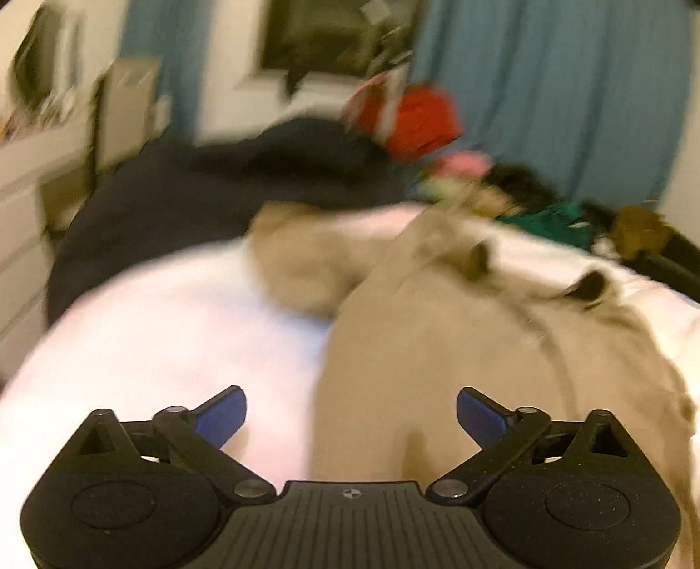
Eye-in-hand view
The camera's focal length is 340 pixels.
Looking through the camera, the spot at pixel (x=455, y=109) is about 126.8cm away.
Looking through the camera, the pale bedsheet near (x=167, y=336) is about 24.6cm away.
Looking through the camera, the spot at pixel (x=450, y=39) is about 111.0cm away.
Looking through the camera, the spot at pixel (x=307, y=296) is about 29.4cm away.
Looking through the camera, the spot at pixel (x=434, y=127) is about 103.8cm away.
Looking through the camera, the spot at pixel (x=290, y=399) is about 22.2cm away.
